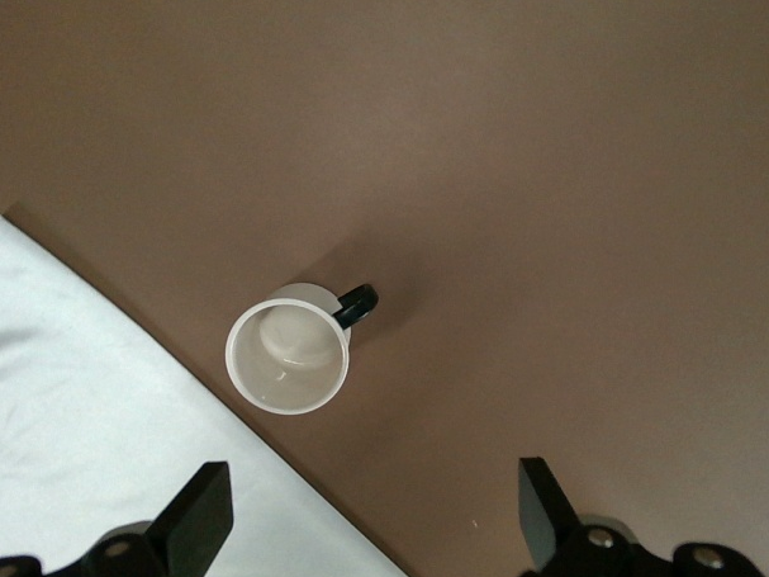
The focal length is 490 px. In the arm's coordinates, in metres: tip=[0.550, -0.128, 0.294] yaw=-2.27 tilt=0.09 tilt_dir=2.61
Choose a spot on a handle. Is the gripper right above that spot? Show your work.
Handle: at (359, 302)
Going straight down, the gripper lands at: (388, 288)
Error right in the image ≈ -0.024 m
Error up in the image ≈ -0.001 m
Image right, in the arm's axes = (cos(yaw), sin(yaw)) = (cos(-2.27), sin(-2.27)) = (-0.644, -0.765)
Image up, in the arm's axes = (-sin(yaw), cos(yaw)) = (0.765, -0.644)
Move = error right × image right + error up × image up = -0.024 × (-0.644, -0.765) + (-0.001) × (0.765, -0.644) = (0.015, 0.019) m
New position = tip + move = (0.550, -0.128) + (0.015, 0.019) = (0.565, -0.109) m
Distance to move = √(0.015² + 0.019²) = 0.024 m
Lined up (within 0.02 m)? 0.024 ≥ 0.02, so no
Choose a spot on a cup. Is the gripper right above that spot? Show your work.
Cup: at (288, 344)
Going straight down, the gripper lands at: (388, 288)
Error right in the image ≈ -0.098 m
Error up in the image ≈ -0.053 m
Image right, in the arm's axes = (cos(yaw), sin(yaw)) = (cos(-2.27), sin(-2.27)) = (-0.644, -0.765)
Image up, in the arm's axes = (-sin(yaw), cos(yaw)) = (0.765, -0.644)
Move = error right × image right + error up × image up = -0.098 × (-0.644, -0.765) + (-0.053) × (0.765, -0.644) = (0.023, 0.109) m
New position = tip + move = (0.550, -0.128) + (0.023, 0.109) = (0.573, -0.019) m
Distance to move = √(0.023² + 0.109²) = 0.111 m
Lined up (within 0.02 m)? 0.111 ≥ 0.02, so no
